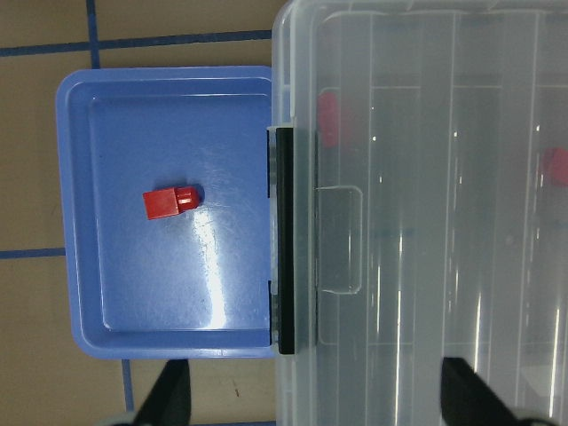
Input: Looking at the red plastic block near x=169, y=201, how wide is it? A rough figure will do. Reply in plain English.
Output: Looks like 32 mm.
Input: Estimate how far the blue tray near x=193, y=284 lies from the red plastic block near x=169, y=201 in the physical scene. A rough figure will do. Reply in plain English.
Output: 108 mm
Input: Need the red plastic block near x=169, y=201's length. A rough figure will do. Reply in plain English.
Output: Roughly 60 mm.
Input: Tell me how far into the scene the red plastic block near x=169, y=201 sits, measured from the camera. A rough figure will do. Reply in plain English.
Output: About 464 mm.
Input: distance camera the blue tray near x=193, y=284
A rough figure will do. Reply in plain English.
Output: Somewhere near 502 mm.
